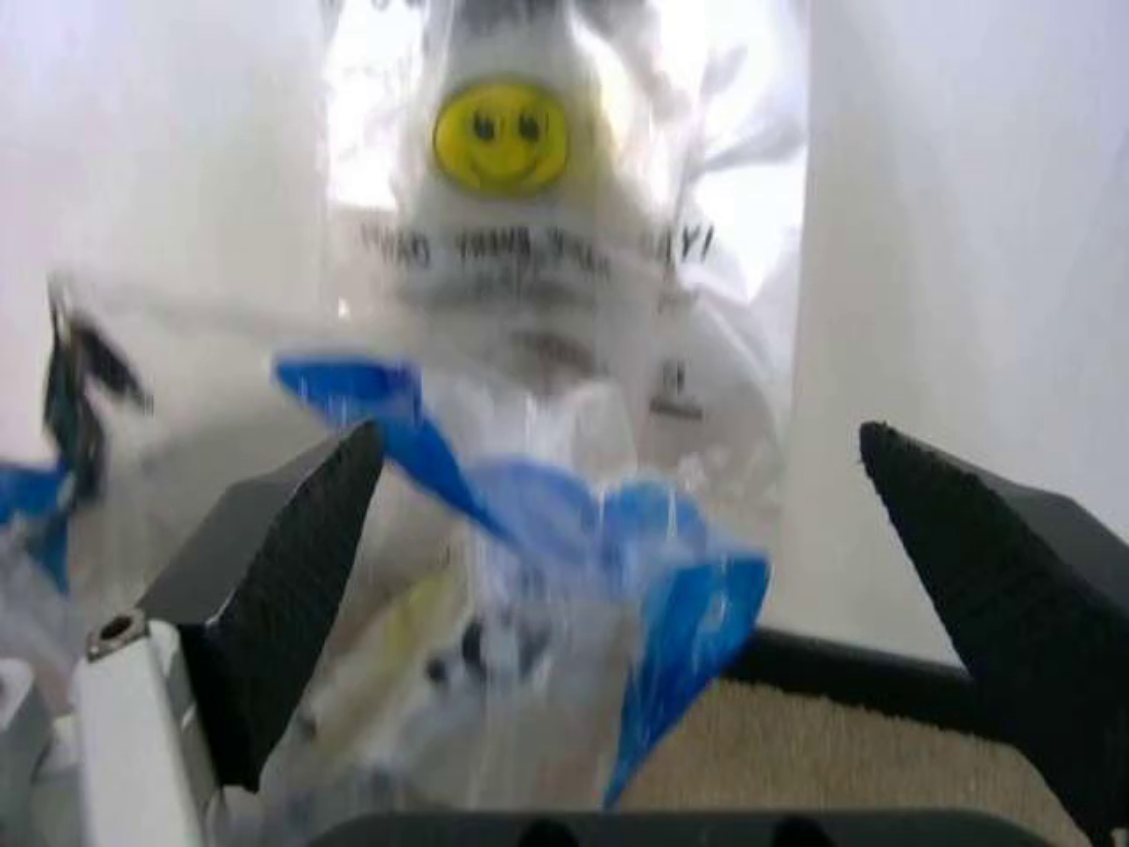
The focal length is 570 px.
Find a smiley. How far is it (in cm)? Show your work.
Location: (500, 142)
Edge pixels: (434, 139), (568, 139)
Apparent size = 568 - 434 = 134 px
Real size ≈ 9.3 cm
Depth = focal length × real size / apparent size = 570 × 9.3 / 134 = 39.6 cm
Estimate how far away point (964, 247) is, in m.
0.390
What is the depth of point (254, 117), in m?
0.503
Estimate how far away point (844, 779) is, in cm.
47.4
